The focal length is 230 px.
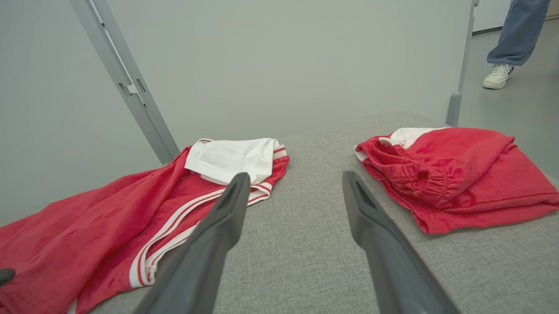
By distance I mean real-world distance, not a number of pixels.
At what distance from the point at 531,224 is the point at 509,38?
1.58m

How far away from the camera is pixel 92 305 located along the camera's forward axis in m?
0.20

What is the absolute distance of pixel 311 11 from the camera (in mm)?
599

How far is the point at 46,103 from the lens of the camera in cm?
62.5

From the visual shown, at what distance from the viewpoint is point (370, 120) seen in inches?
17.58

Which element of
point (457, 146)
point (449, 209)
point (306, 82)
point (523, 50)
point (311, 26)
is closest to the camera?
point (449, 209)

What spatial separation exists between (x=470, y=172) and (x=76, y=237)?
383mm

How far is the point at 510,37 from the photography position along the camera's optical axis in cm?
115.8

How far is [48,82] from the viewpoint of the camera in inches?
23.72

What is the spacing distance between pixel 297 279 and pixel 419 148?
0.20 meters

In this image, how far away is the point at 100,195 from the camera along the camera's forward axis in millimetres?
307

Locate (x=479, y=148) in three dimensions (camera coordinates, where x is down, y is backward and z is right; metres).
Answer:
(-0.009, -0.229, 0.208)

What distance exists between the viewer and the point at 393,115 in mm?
459

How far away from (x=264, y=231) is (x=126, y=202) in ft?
0.54

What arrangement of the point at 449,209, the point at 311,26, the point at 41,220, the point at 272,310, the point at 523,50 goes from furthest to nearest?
the point at 523,50 → the point at 311,26 → the point at 41,220 → the point at 449,209 → the point at 272,310

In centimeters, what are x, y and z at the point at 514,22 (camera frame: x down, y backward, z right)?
(-70.4, -110.8, 122.6)

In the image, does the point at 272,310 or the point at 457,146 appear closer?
the point at 272,310

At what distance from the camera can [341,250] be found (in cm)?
20.9

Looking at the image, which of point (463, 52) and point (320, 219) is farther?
point (463, 52)

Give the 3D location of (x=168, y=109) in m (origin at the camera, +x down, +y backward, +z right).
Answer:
(-0.138, -0.676, -0.320)

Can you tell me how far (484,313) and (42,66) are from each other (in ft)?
3.06

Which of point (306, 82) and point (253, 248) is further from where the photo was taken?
point (306, 82)

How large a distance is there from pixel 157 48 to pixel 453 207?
699 millimetres
